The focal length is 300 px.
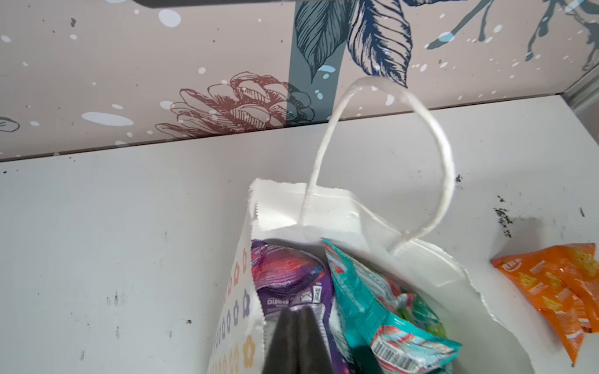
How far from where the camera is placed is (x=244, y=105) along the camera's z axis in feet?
1.579

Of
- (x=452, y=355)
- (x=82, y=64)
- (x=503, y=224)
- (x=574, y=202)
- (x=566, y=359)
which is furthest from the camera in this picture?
(x=574, y=202)

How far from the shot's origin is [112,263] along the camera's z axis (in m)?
0.410

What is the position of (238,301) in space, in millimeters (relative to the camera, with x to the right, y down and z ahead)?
(-40, 68, 199)

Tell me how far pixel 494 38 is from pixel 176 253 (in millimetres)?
592

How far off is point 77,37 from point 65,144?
0.206 meters

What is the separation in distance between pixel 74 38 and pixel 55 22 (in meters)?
0.023

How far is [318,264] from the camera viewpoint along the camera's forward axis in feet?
0.871

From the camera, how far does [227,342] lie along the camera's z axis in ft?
0.720

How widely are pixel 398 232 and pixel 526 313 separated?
36.1 cm

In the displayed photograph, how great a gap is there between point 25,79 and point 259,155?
0.321m

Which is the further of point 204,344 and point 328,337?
point 204,344

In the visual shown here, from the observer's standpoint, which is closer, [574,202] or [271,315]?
[271,315]

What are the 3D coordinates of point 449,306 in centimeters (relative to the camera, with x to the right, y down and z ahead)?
(11.0, 8.1, 23.4)

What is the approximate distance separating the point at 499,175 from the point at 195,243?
523 millimetres

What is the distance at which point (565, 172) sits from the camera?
0.555m

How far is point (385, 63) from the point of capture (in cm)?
47.6

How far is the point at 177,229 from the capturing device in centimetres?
43.7

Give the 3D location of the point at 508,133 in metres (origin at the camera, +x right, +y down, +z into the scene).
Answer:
(0.406, -0.098, 0.578)

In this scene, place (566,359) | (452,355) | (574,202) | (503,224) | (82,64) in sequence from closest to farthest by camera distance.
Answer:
(452,355) < (82,64) < (566,359) < (503,224) < (574,202)

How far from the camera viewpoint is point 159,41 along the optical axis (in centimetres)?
35.1

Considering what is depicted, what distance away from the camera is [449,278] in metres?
0.219

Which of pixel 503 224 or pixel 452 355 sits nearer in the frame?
pixel 452 355
